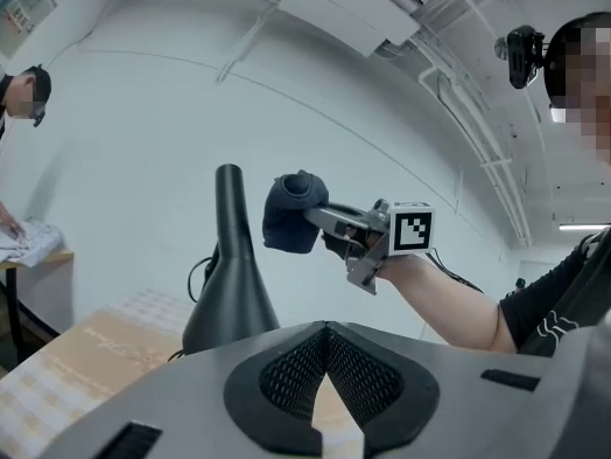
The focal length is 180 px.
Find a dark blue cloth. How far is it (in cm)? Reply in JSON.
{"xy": [300, 192], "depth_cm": 25.0}
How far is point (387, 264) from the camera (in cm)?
27.8
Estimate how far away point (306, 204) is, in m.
0.254
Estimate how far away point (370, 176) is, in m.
1.316
